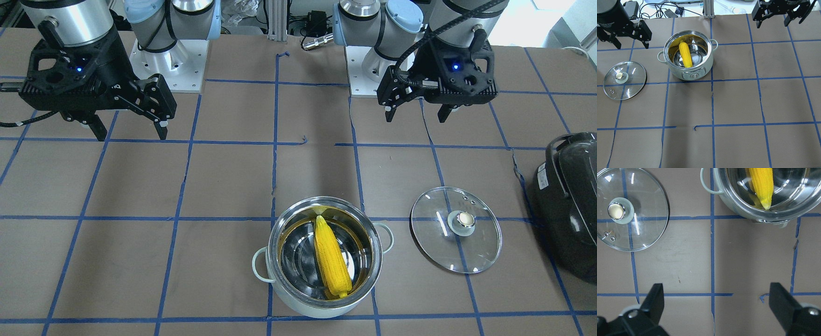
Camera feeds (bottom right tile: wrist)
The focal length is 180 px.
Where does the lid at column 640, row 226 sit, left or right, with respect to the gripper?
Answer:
The lid at column 640, row 226? left.
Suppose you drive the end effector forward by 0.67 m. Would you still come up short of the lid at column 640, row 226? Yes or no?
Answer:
No
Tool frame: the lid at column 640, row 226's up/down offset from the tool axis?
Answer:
Approximately 0.018 m up.
